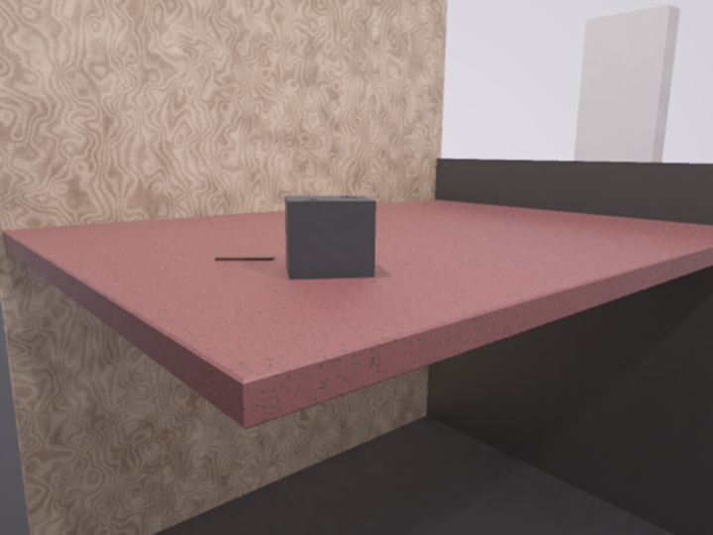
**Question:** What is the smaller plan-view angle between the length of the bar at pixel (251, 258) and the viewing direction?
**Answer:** 85°

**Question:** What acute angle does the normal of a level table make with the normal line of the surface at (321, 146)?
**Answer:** 90°

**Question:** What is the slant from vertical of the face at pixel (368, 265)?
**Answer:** 0°

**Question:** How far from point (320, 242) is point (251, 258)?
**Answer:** 125 mm

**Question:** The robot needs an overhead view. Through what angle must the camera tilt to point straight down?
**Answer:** 78°

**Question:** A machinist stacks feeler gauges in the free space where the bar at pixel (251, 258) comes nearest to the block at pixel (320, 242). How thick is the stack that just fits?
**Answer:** 40 mm

